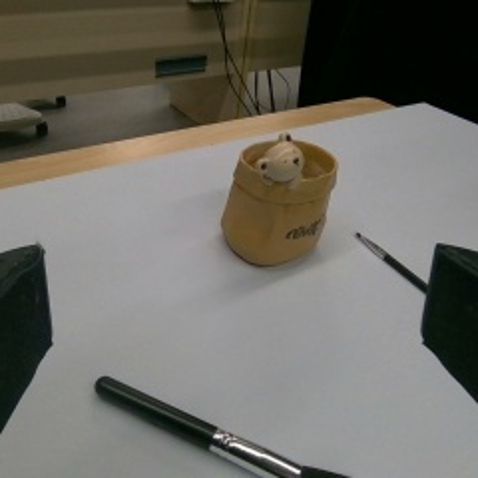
Is the sign of range_to(the black makeup brush at pixel (x=208, y=431)) minus range_to(the thin black brush at pixel (x=391, y=263)) negative or positive?
negative
Suppose the black makeup brush at pixel (x=208, y=431) is dragged straight away from the thin black brush at pixel (x=391, y=263). Which way does it move in the camera's view, left or right?
left
A box must be placed so both the black makeup brush at pixel (x=208, y=431) and the thin black brush at pixel (x=391, y=263) are to its left in the image. Which one should it sit just beside, the black makeup brush at pixel (x=208, y=431) or the thin black brush at pixel (x=391, y=263)?
the thin black brush
Rotating the picture 90 degrees counterclockwise, which would sit farther left, the thin black brush at pixel (x=391, y=263) or the black makeup brush at pixel (x=208, y=431)?
the thin black brush
